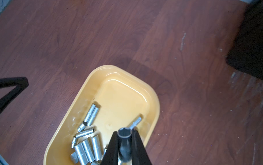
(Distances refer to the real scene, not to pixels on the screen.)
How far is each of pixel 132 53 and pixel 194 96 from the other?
0.192 meters

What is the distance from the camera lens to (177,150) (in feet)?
0.757

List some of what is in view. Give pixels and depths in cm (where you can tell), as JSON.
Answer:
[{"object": "dark socket", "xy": [124, 144], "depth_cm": 8.2}, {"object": "box", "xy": [124, 94], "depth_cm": 25.5}, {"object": "closed black toolbox", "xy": [253, 48]}]

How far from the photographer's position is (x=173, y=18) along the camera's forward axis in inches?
11.37

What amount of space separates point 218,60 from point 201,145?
0.200 m

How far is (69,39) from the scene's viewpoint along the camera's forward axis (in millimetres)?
292

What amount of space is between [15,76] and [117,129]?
1.131 ft

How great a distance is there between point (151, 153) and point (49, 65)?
1.190ft

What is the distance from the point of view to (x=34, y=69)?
0.281m

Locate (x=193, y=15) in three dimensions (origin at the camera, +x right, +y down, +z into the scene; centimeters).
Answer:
(17.7, -18.0, 28.7)

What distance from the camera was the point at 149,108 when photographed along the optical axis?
0.242 m

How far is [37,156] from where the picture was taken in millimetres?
244

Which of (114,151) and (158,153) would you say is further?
(158,153)

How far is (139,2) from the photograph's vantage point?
0.304 meters

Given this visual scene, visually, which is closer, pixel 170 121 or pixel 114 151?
pixel 114 151

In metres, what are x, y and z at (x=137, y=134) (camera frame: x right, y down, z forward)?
(0.005, 0.043, 0.087)

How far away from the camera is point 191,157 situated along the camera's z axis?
0.227 metres

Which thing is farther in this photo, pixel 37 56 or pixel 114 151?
pixel 37 56
